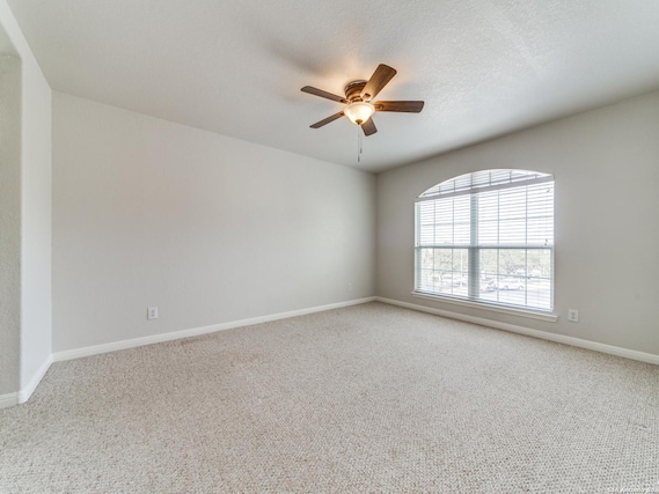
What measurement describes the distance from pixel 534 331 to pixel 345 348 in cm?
228

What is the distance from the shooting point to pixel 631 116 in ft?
8.66

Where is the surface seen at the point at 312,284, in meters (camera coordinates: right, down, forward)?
(-0.28, 0.60, 4.59)

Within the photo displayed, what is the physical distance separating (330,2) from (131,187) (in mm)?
2639

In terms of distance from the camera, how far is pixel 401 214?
4984 millimetres

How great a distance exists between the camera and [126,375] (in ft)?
7.92

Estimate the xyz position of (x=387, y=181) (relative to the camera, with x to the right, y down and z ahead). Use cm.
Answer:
(107, -122, 523)

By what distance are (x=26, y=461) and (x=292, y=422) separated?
4.38ft

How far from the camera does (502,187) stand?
3628 mm

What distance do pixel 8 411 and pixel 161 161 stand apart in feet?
7.94

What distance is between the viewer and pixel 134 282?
3085 mm

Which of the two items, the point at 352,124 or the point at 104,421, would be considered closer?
the point at 104,421

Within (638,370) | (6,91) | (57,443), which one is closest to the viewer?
(57,443)

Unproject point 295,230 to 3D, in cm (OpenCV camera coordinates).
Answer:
(-51, -25, 440)

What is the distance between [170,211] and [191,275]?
79cm

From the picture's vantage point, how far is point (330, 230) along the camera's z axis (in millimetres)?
4837

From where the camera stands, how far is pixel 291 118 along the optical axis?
10.3ft

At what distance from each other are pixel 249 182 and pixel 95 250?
1844 millimetres

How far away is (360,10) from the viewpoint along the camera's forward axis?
5.58ft

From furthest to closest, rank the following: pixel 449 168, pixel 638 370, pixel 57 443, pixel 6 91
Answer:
pixel 449 168
pixel 638 370
pixel 6 91
pixel 57 443

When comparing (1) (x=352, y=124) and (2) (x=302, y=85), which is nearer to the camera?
(2) (x=302, y=85)

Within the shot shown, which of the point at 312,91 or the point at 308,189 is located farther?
the point at 308,189

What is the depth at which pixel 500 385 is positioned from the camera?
218cm
